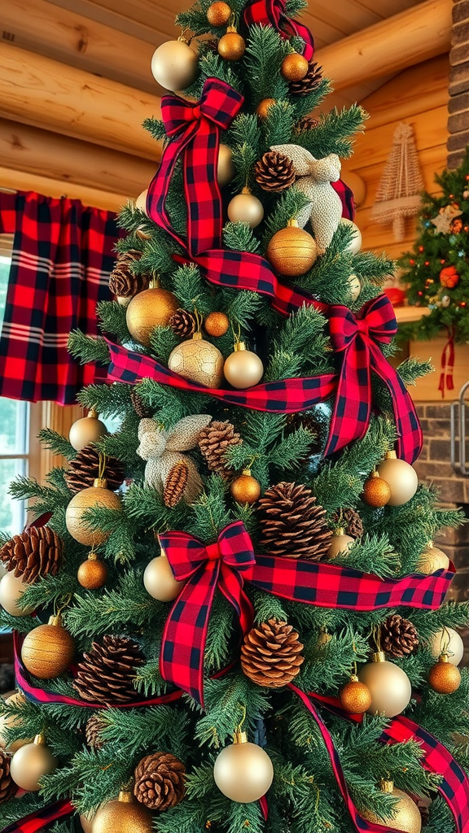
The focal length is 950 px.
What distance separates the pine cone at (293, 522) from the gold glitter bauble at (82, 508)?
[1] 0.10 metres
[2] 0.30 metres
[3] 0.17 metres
2
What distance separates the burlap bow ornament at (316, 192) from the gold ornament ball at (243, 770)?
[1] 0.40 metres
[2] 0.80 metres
2
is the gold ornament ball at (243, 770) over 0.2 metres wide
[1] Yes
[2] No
2
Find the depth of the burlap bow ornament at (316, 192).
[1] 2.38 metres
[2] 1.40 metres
2
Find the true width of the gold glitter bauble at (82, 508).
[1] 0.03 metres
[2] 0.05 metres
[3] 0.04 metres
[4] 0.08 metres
4
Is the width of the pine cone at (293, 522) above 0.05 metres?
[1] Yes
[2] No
1
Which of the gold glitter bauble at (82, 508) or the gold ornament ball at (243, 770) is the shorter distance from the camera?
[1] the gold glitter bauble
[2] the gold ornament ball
2
